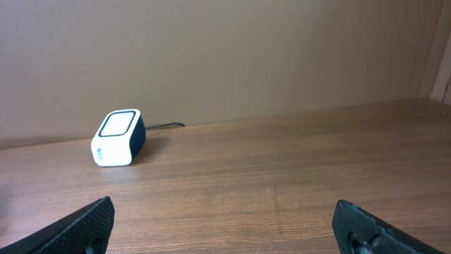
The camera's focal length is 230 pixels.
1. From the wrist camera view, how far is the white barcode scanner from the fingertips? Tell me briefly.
About 44.4 cm from the white barcode scanner.
